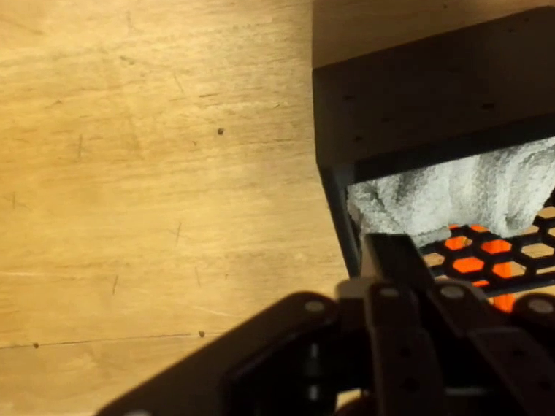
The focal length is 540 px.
depth from camera for point column 307, row 19
Answer in mm.
Answer: 300mm.
what depth is point column 468, row 210 at
Answer in mm.
Answer: The depth is 245mm.
Depth reading at the white towel located at column 472, row 185 in mm?
Answer: It's roughly 239mm from the lens.
Distance from camera to point column 250, row 75 minus distance to point column 513, row 78: what is it in mm?
Answer: 95mm, approximately.
Distance of point column 477, row 20 from the lens in mm?
Answer: Depth: 296mm.
